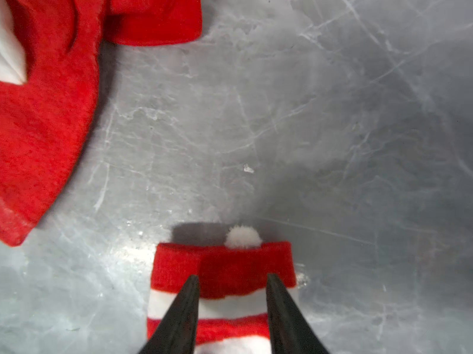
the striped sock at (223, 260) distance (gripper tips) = 1.1 centimetres.
